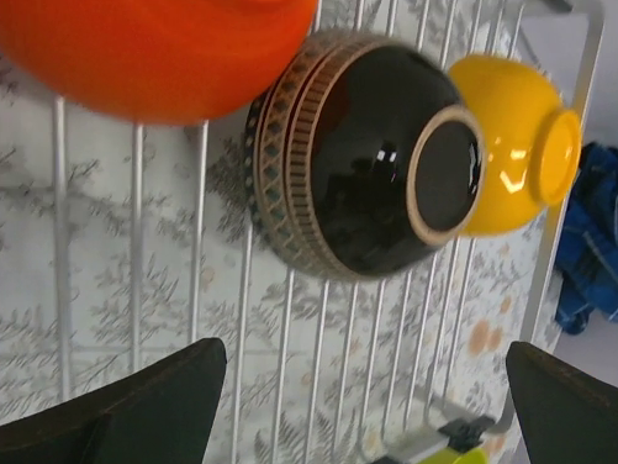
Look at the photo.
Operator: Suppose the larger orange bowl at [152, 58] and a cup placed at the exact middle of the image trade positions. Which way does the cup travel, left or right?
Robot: left
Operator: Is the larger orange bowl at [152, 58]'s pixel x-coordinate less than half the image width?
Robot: yes
